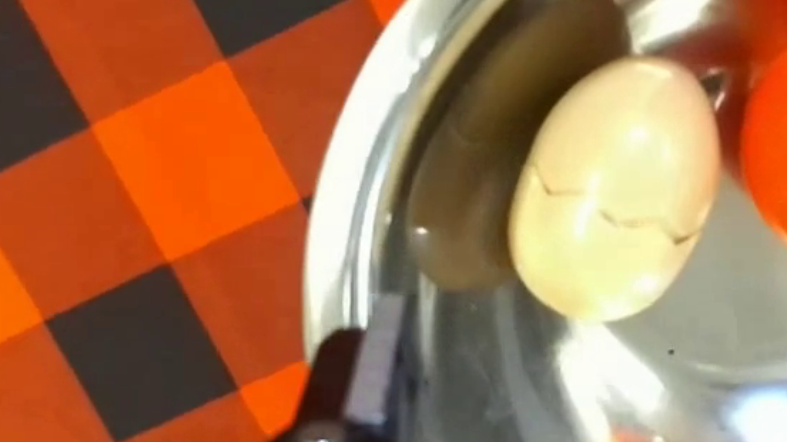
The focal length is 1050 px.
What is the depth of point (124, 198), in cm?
27.7
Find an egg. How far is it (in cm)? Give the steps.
Pixel: (620, 173)
Opposite edges: (565, 316), (667, 60)
Apparent span = √((667 - 565)² + (316 - 60)²) = 276 px
Real span ≈ 6.1 cm
Depth = focal length × real span / apparent span = 1050 × 6.1 / 276 = 23.2 cm
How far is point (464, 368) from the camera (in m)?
0.242
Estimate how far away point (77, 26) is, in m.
0.266
